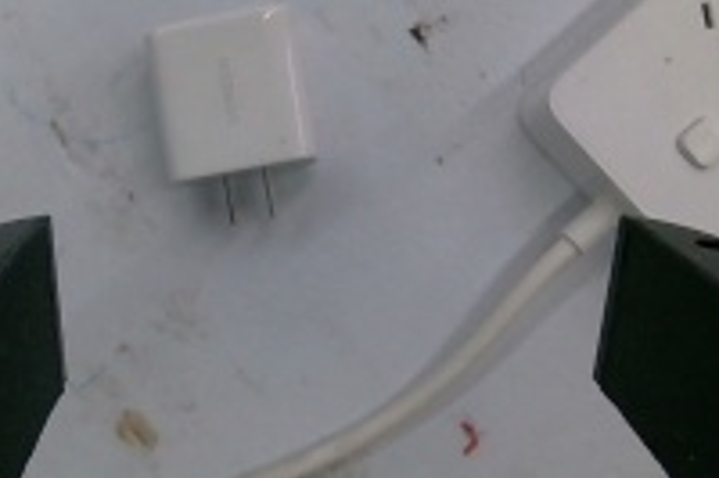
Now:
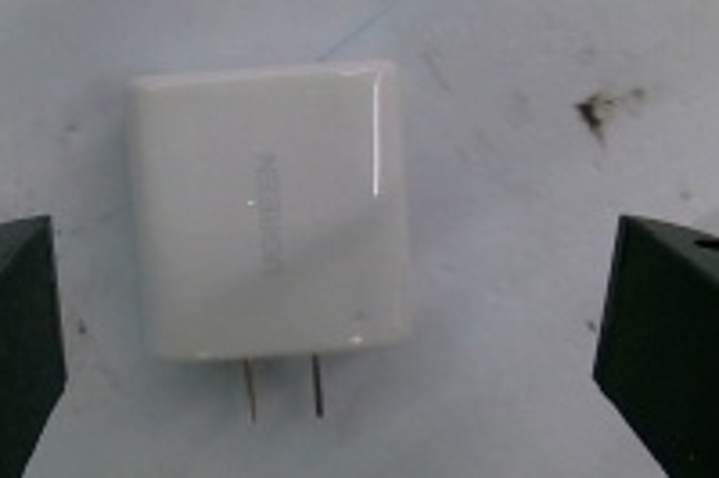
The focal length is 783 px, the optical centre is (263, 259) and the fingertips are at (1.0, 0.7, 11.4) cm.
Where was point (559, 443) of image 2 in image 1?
[432, 238]
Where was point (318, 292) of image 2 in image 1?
[259, 130]
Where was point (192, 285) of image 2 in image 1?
[190, 135]
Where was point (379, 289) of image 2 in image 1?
[292, 125]
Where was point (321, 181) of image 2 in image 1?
[256, 70]
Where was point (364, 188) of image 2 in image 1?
[280, 72]
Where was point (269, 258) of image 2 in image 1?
[230, 114]
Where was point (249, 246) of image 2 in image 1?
[218, 109]
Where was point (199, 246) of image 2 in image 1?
[191, 114]
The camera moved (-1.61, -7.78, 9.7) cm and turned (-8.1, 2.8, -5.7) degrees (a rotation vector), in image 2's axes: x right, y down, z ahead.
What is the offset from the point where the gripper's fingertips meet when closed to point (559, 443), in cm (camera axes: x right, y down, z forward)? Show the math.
Same point in image 1: (432, 238)
Lens distortion: small
Without the rotation = (432, 238) rotated by (8.1, -2.8, 5.7) degrees = (401, 142)
Disparity in y = 142 - 443 = -301 px
Pixels from centre = 142 - 259 = -117 px
Depth = (focal length × move down - pixels from centre × move ahead) / disparity = (783 × (-7.78) - (-117) × 9.7) / (-301) = (-6091.74 - (-1134.9)) / (-301) = -4956.84 / (-301) = 16.5 cm
Right of the camera = (x - centre x) × depth / focal length = (559 - 263) × 16.5 / 783 = 6.2 cm
Down from the camera = (y - centre y) × depth / focal length = (443 - 259) × 16.5 / 783 = 3.9 cm
Offset = (right, down, depth) - fingertips = (6.2, 3.9, 16.5) - (1.0, 0.7, 11.4) = (5.2, 3.2, 5.1) cm
Between the fingers? no
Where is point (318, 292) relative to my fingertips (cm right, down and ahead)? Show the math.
Same point in image 1: (259, 130)
Lens distortion: small
Without the rotation = (259, 130) rotated by (8.1, -2.8, 5.7) degrees = (239, 11)
Disparity in y = 11 - 292 = -281 px
Pixels from centre = 11 - 259 = -248 px
Depth = (focal length × move down - pixels from centre × move ahead) / disparity = (783 × (-7.78) - (-248) × 9.7) / (-281) = (-6091.74 - (-2405.6)) / (-281) = -3686.14 / (-281) = 13.1 cm
Right of the camera = (x - centre x) × depth / focal length = (318 - 263) × 13.1 / 783 = 0.9 cm
Down from the camera = (y - centre y) × depth / focal length = (292 - 259) × 13.1 / 783 = 0.6 cm
Offset = (right, down, depth) - fingertips = (0.9, 0.6, 13.1) - (1.0, 0.7, 11.4) = (-0.1, -0.1, 1.7) cm
Between the fingers? no
